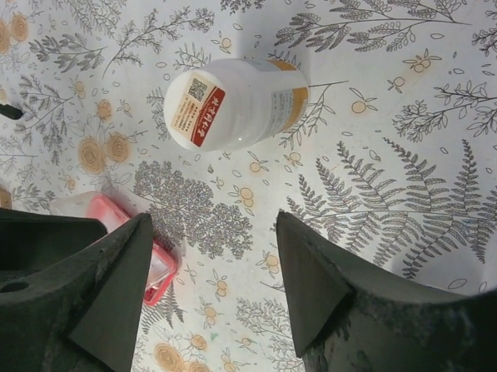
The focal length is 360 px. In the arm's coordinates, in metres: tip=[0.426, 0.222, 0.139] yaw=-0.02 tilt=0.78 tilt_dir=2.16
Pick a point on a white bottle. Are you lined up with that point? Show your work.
White bottle: pixel (235, 101)
Going straight down, the gripper lands at: (307, 159)
Gap right in the image: about -0.008 m
Gap up in the image: about 0.047 m
Image right, in the arm's axes = (cos(yaw), sin(yaw)) = (cos(-0.02), sin(-0.02)) = (1.000, -0.020)
Image up, in the arm's axes = (-sin(yaw), cos(yaw)) = (0.020, 1.000)
Move = gap right * image right + gap up * image up = -0.008 * (1.000, -0.020) + 0.047 * (0.020, 1.000) = (-0.007, 0.047) m
Target = tip + move = (0.426, 0.222) + (-0.007, 0.047) = (0.419, 0.269) m
Distance to move = sqrt((-0.007)^2 + 0.047^2) = 0.048 m
Lined up (within 0.02 m)? 0.048 >= 0.02, so no
